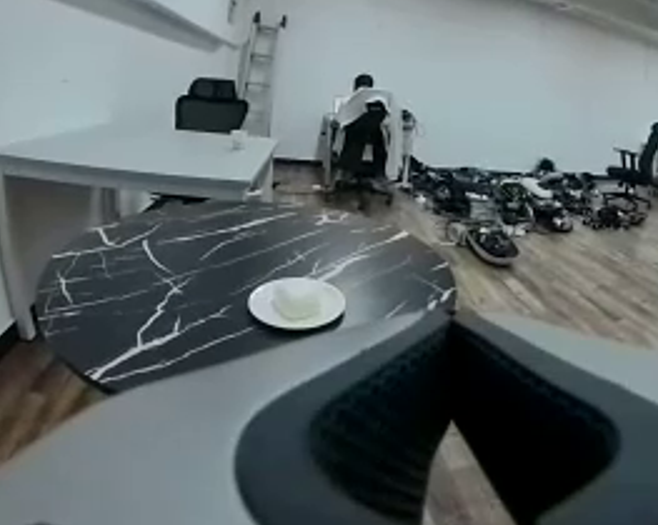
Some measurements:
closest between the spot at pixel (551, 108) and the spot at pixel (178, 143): the spot at pixel (178, 143)
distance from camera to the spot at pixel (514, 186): 12 ft
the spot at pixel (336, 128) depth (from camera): 11 ft
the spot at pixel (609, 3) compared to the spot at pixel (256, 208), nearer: the spot at pixel (256, 208)
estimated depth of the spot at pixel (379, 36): 13 ft
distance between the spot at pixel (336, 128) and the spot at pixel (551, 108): 11 ft
